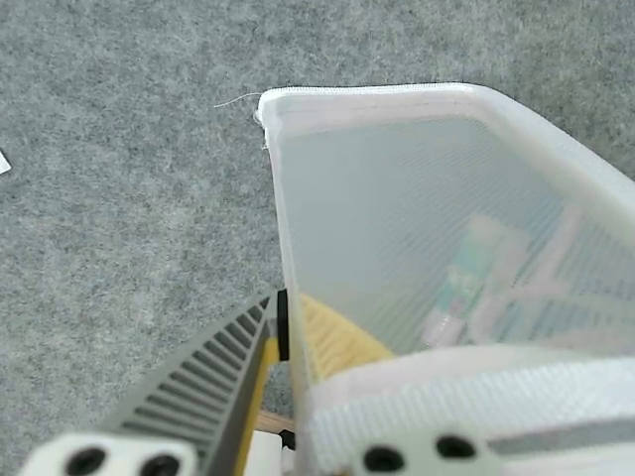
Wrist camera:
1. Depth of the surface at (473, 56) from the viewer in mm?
202 millimeters
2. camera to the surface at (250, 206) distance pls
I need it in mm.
225 millimeters
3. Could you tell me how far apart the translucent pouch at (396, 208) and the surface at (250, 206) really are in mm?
75 millimeters
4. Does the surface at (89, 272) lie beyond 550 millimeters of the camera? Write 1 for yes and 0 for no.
0
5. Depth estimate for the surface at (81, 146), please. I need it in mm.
230 millimeters
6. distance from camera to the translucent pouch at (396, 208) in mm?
187 millimeters
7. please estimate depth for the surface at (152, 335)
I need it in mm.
251 millimeters
